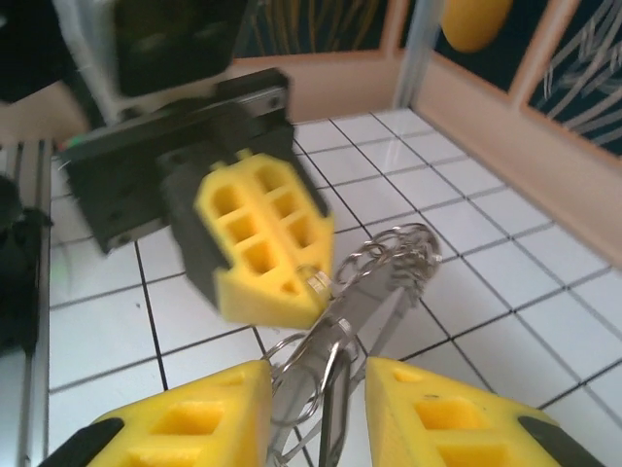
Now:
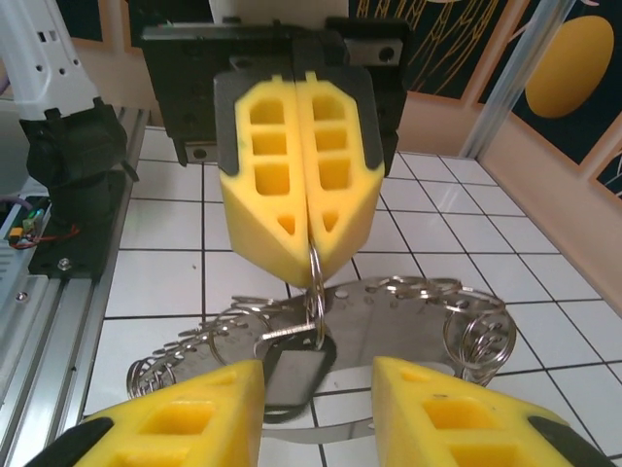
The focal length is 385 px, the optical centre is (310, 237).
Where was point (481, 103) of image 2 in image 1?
[402, 49]
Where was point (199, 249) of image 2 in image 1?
[140, 284]
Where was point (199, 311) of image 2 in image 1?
[153, 353]
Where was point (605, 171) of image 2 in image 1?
[535, 94]
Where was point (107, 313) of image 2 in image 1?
[51, 385]
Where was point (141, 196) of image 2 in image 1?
[64, 239]
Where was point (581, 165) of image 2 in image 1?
[510, 94]
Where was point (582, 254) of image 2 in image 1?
[528, 181]
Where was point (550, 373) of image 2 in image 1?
[518, 313]
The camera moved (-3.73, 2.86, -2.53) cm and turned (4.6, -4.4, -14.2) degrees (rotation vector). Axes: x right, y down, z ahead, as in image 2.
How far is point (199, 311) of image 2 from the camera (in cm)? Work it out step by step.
In image 1: (153, 353)
Lens distortion: small
With the camera's turn undone = (153, 353) rotated by (-4.6, 4.4, 14.2) degrees = (156, 344)
Disparity in x = 156 − 199 = -43 px
Pixels from centre = 156 − 310 = -154 px
Depth = (focal length × move right − pixels from centre × move ahead) / disparity = (385 × (-3.73) − (-154) × (-2.53)) / (-43) = (-1436.05 − 389.62) / (-43) = -1825.67 / (-43) = 42.5 cm
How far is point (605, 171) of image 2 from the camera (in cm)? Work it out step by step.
In image 1: (535, 94)
Lens distortion: small
With the camera's turn undone = (535, 94) rotated by (-4.6, 4.4, 14.2) degrees = (597, 186)
Disparity in y = 186 − 171 = 15 px
Pixels from centre = 186 − 237 = -51 px
Depth = (focal length × move down − pixels from centre × move ahead) / disparity = (385 × 2.86 − (-51) × (-2.53)) / 15 = (1101.1 − 129.03) / 15 = 972.07 / 15 = 64.8 cm
